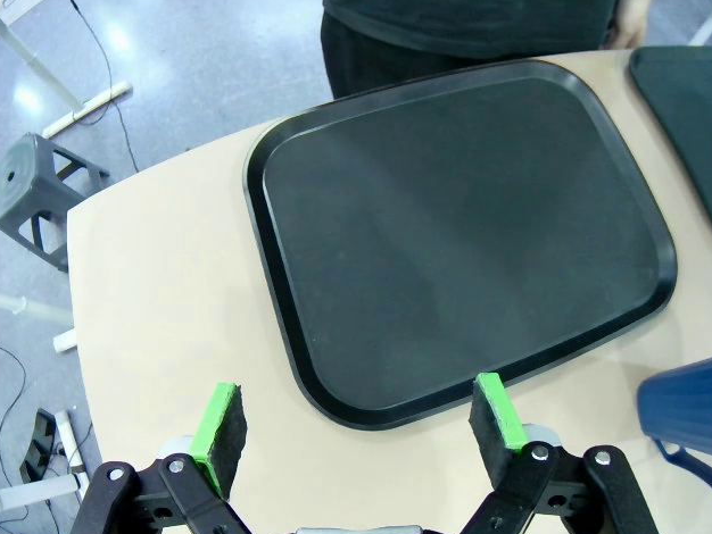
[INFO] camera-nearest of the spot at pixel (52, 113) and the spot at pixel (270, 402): the spot at pixel (270, 402)
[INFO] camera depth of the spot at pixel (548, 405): 11.1 in
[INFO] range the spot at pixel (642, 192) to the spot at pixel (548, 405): 8.4 in
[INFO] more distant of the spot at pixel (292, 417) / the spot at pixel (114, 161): the spot at pixel (114, 161)
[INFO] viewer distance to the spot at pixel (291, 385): 11.6 in
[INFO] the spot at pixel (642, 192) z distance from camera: 12.3 in
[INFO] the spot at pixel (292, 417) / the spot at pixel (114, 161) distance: 59.2 in
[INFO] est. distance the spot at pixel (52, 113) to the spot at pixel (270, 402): 79.8 in
